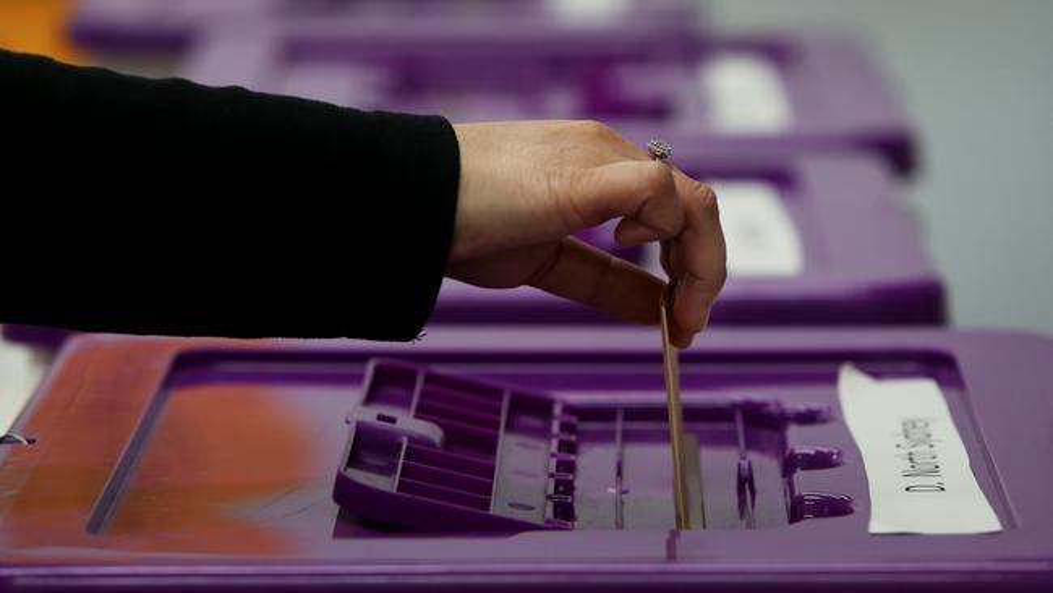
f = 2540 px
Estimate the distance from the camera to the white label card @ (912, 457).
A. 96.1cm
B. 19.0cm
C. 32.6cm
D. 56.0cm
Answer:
A.
